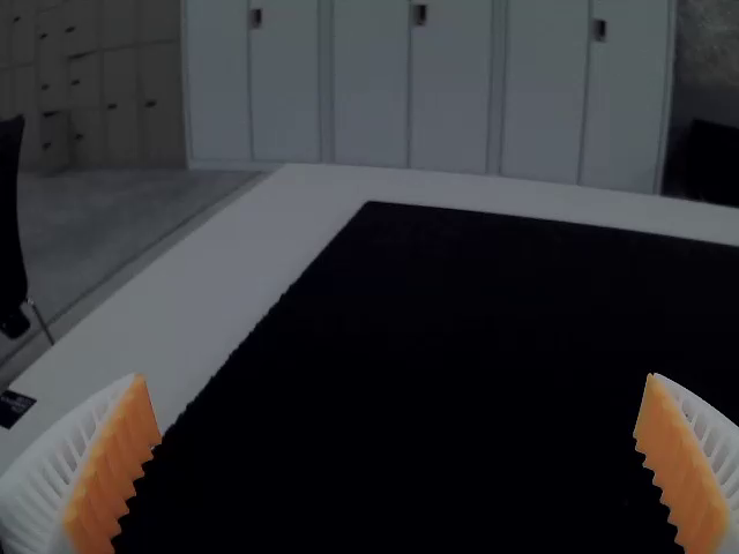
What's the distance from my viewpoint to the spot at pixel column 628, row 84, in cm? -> I'd say 314.2 centimeters.
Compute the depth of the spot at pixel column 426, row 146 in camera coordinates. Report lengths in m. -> 3.571 meters.
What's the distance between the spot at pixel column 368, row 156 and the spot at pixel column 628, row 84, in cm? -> That's roughly 157.5 centimeters.
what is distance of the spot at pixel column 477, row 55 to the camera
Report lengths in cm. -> The depth is 327.5 centimeters.
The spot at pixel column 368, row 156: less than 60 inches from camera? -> No
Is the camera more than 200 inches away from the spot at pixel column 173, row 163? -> No
